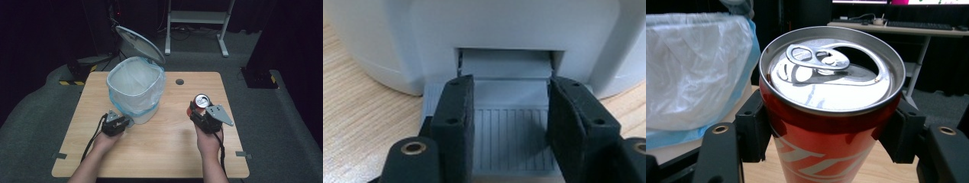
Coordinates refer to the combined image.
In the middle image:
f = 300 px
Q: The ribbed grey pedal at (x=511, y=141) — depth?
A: 9.8 cm.
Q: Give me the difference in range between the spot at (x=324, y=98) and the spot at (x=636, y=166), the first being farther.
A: 7.1 cm.
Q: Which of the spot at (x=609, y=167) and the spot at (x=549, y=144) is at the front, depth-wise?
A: The spot at (x=609, y=167).
